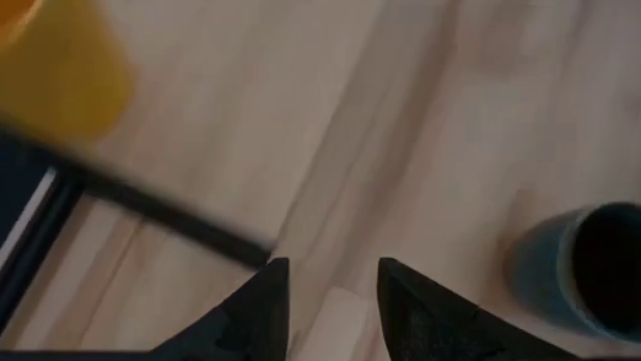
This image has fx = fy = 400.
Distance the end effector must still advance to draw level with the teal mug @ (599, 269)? about 21.0 cm
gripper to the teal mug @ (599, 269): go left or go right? right
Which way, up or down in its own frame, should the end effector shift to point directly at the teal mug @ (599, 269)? down
